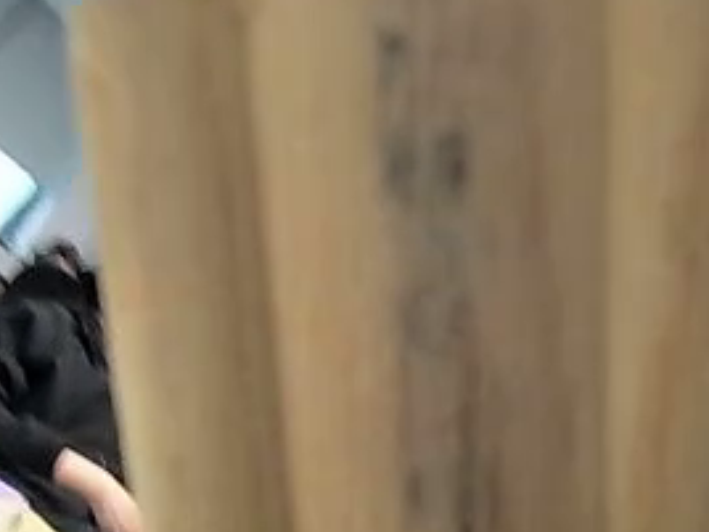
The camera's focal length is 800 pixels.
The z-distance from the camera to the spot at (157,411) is 6.3 cm.
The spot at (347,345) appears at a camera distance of 5.9 cm.
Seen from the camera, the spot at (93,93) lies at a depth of 6.7 cm.
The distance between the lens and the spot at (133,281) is 6.5 cm.
